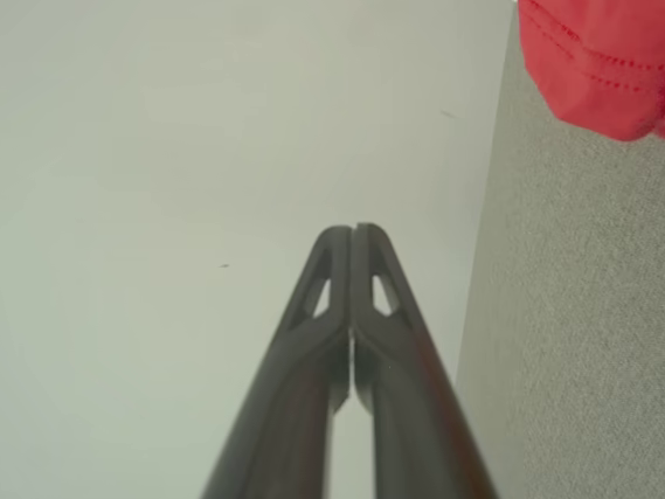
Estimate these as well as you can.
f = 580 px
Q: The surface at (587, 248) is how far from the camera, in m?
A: 0.268 m.
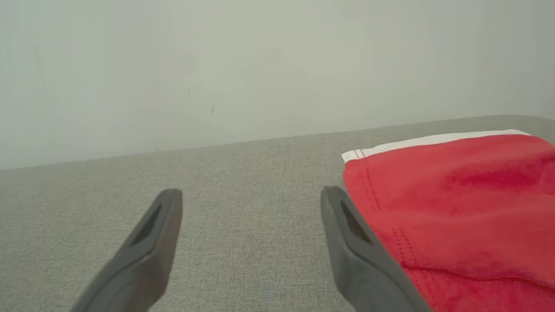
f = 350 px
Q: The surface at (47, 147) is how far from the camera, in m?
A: 0.638 m.
